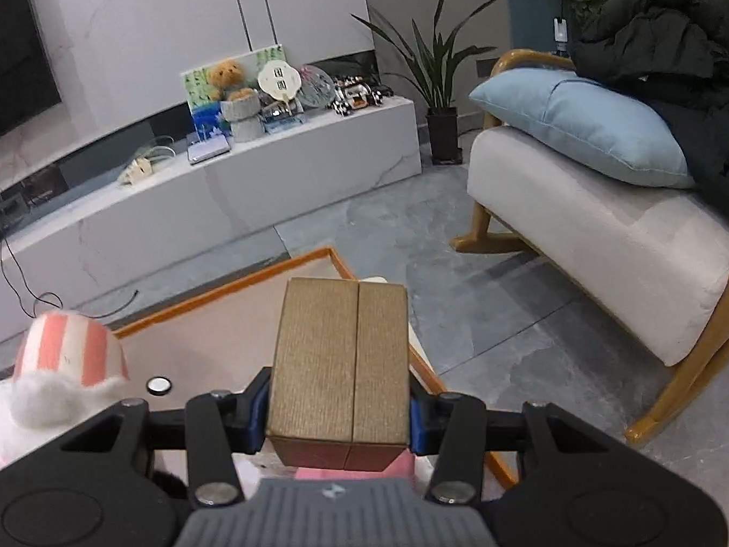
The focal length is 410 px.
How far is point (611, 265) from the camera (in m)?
0.48
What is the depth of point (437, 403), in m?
0.10
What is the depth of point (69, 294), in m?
1.23
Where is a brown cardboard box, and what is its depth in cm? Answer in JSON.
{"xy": [338, 410], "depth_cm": 9.9}
